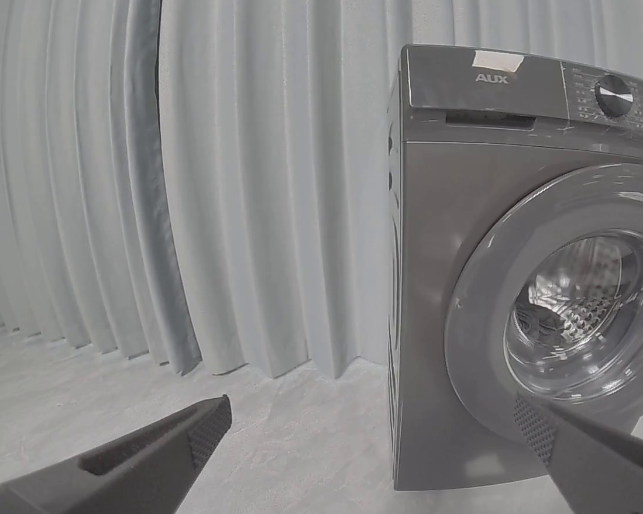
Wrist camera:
I need to know if the spot at pixel (151, 435) is closer than 30 millimetres to the camera.
[A] No
[B] Yes
A
how much further back is the spot at pixel (131, 79) compared to the spot at pixel (567, 157)
[A] 616 millimetres
[B] 426 millimetres
B
Which one is less deep in the scene, the spot at pixel (282, 434) or the spot at pixel (442, 464)?
[A] the spot at pixel (442, 464)
[B] the spot at pixel (282, 434)
A
